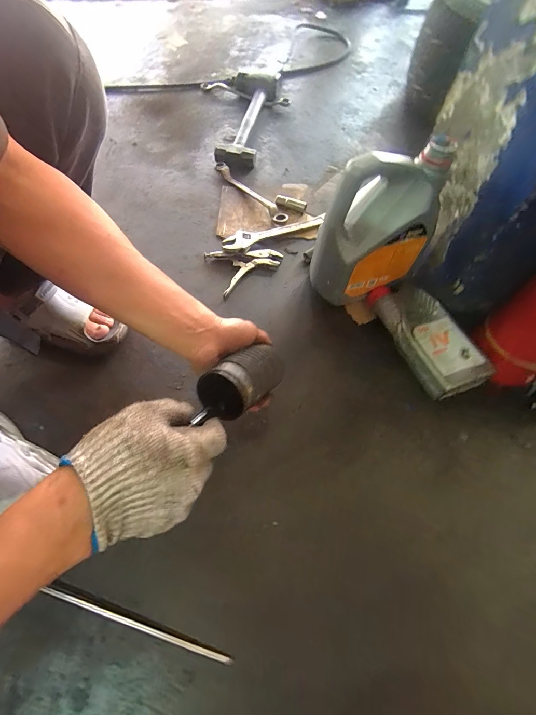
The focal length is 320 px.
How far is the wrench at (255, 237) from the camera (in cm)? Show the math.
Edges: (221, 245), (324, 219)
True size parallel to the image plane ≈ 25.3 cm
Apparent size = sqrt((324 - 221)^2 + (245 - 219)^2) = 106 px
Distance from the camera = focal length * true size / apparent size = 320 * 25.3 / 106 = 76.4 cm
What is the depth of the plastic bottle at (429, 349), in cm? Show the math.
Edges: (380, 288), (454, 395)
True size parallel to the image plane ≈ 24.0 cm
Apparent size = sqrt((454 - 380)^2 + (395 - 288)^2) = 130 px
Distance from the camera = focal length * true size / apparent size = 320 * 24.0 / 130 = 59.1 cm
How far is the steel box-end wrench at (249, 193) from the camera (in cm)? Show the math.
Edges: (215, 165), (286, 223)
True size parallel to the image plane ≈ 24.3 cm
Apparent size = sqrt((286 - 215)^2 + (223 - 165)^2) = 92 px
Distance from the camera = focal length * true size / apparent size = 320 * 24.3 / 92 = 84.5 cm
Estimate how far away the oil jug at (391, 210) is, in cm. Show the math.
Edges: (431, 138), (362, 300)
True size parallel to the image plane ≈ 31.4 cm
Apparent size = sqrt((431 - 362)^2 + (300 - 138)^2) = 176 px
Distance from the camera = focal length * true size / apparent size = 320 * 31.4 / 176 = 57.1 cm
